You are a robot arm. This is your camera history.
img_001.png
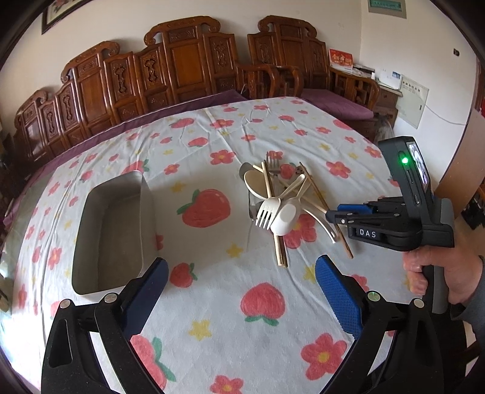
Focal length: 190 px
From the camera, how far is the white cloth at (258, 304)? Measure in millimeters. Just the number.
189
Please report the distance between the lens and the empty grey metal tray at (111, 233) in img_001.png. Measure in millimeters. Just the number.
258
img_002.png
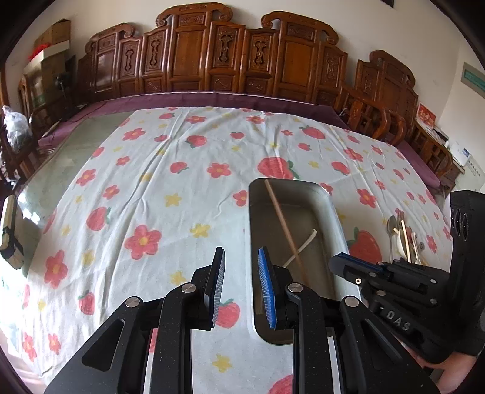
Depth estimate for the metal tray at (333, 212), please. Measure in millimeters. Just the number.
234
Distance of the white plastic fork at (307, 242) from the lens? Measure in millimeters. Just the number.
255
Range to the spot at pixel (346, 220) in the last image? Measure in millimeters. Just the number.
293
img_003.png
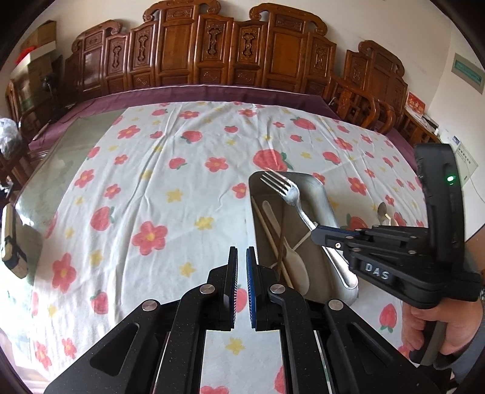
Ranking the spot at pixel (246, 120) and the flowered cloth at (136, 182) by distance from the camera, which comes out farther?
spot at pixel (246, 120)
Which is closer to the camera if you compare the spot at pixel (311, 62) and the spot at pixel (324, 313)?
spot at pixel (324, 313)
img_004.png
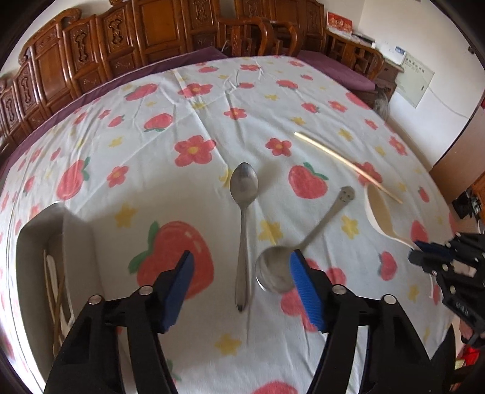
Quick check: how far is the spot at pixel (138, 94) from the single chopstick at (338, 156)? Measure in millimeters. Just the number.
405
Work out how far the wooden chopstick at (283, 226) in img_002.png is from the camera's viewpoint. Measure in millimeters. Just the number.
263
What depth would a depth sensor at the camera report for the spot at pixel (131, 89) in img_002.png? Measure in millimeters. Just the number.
964
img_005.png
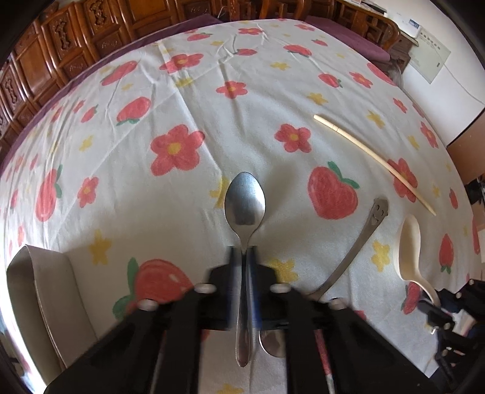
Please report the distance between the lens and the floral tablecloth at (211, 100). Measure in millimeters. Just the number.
176
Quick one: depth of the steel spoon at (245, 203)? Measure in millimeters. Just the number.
131
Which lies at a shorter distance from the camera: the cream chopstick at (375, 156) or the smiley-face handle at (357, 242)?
smiley-face handle
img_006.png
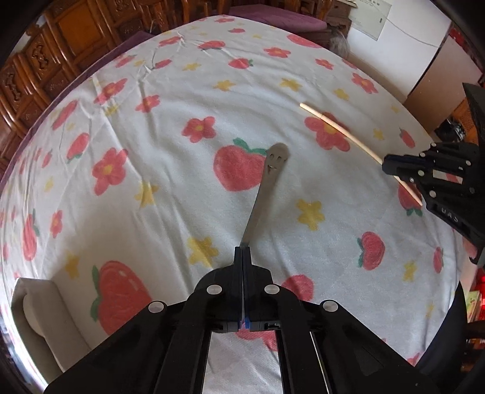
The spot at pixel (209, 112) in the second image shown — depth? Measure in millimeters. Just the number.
510
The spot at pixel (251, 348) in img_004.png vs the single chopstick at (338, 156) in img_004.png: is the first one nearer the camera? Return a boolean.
True
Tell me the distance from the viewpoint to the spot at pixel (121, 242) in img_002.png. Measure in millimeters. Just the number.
225
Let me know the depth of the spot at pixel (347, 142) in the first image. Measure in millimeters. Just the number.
413
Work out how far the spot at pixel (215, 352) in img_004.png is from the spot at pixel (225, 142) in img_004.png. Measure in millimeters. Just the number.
232
